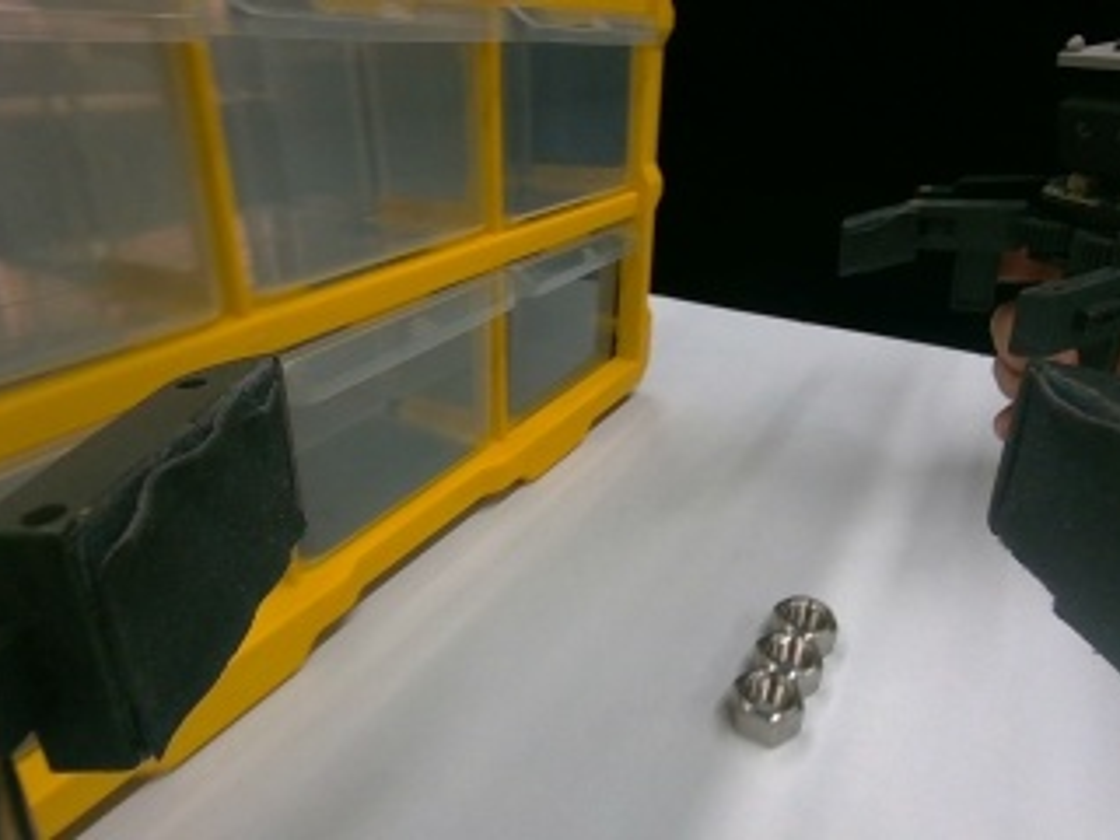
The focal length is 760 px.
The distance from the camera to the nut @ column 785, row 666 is 25.5 centimetres.
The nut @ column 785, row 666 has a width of 2.4 centimetres.
